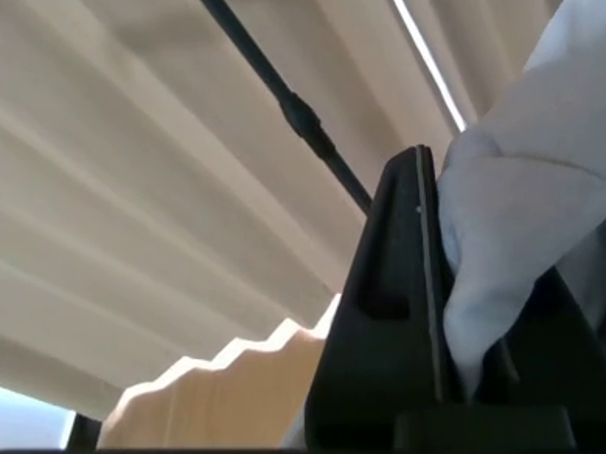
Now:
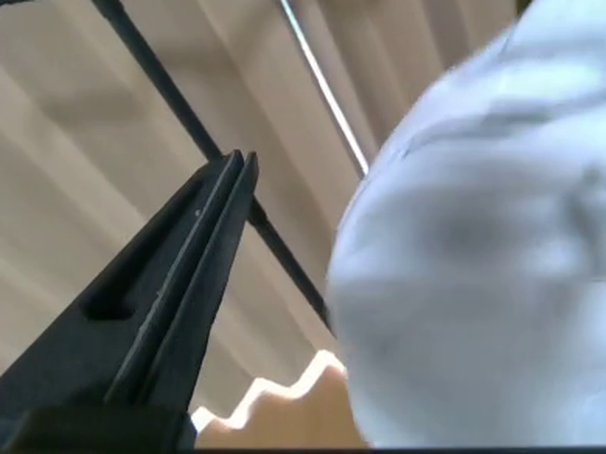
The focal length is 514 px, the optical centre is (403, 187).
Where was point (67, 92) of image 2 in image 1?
[137, 15]
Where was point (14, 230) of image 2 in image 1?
[104, 152]
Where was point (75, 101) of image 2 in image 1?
[145, 25]
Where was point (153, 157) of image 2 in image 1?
[225, 82]
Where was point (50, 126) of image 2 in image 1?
[124, 51]
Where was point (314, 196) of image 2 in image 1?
[390, 122]
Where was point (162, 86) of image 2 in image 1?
[216, 10]
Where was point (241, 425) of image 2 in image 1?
[322, 336]
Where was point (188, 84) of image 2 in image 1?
[255, 4]
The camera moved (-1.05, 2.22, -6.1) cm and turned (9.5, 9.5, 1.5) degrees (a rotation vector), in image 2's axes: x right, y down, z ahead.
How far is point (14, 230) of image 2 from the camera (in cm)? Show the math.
In image 1: (104, 152)
Lens distortion: too large to triangulate
Depth by eye ≈ 87.5 cm
